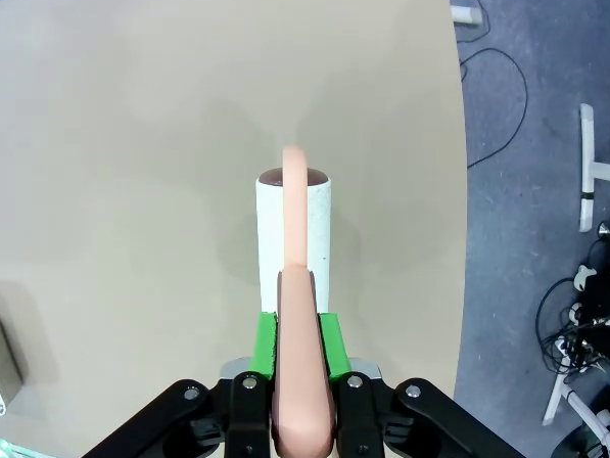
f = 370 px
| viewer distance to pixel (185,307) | 12.5 inches |
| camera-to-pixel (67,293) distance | 12.5 inches |
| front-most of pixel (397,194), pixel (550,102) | pixel (397,194) |
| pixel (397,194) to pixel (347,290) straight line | 3.6 inches |
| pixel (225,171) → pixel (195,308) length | 4.9 inches |
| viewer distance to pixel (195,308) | 12.5 inches |
